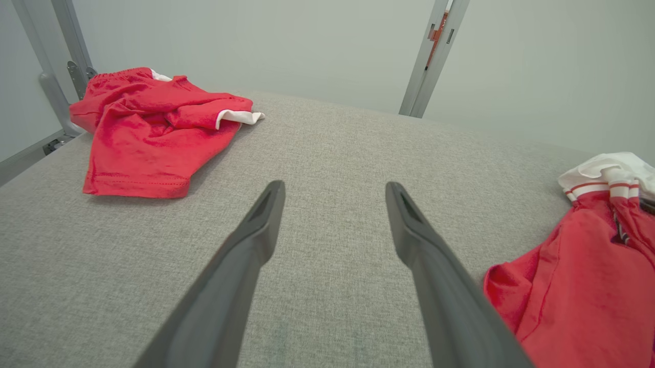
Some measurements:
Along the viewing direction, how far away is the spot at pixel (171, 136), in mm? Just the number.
245
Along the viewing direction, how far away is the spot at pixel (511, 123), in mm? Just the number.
752
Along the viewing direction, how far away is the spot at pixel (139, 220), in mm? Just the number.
199
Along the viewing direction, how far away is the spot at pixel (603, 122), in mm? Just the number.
721
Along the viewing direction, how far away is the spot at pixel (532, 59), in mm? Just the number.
643
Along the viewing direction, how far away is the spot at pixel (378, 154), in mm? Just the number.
316
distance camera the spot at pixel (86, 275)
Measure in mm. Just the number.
163
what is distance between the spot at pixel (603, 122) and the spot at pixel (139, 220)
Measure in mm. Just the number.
1146
